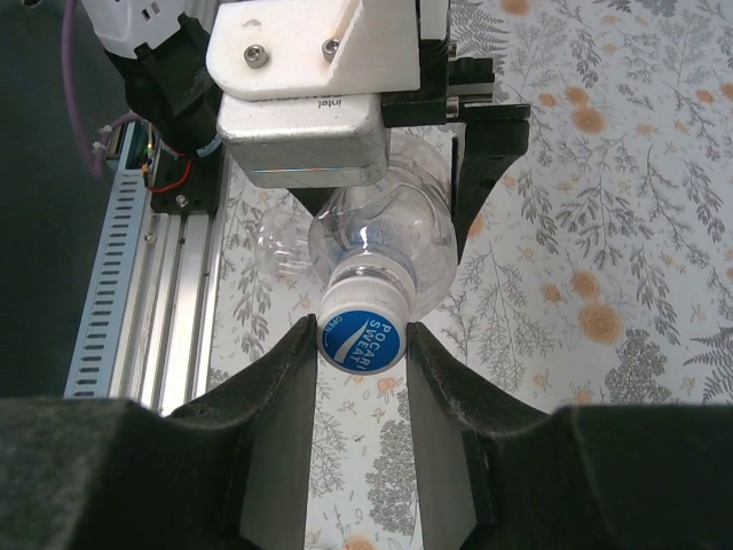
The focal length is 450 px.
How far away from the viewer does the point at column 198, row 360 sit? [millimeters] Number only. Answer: 424
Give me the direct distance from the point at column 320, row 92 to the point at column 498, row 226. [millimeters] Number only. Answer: 408
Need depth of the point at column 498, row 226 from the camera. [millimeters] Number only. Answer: 486
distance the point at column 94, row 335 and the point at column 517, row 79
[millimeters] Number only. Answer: 568
